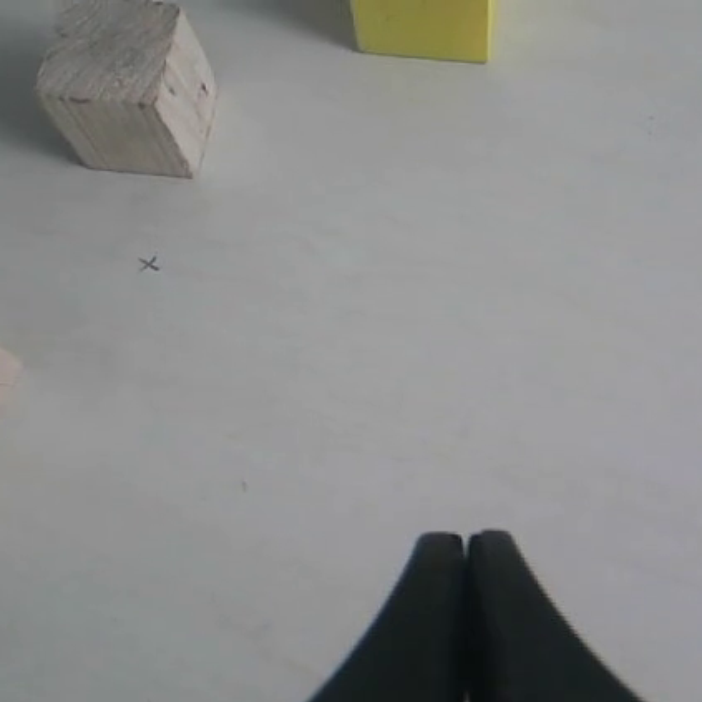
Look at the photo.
Suppose the smallest pale cube located at column 128, row 90 stays put and the bright yellow cube located at column 415, row 29 gets nudged toward it. Seen from the camera, does the bright yellow cube located at column 415, row 29 slide right or left?
Left.
If this photo were printed and then turned round through a full circle, which side would the smallest pale cube located at column 128, row 90 be on, right or left?
Left.
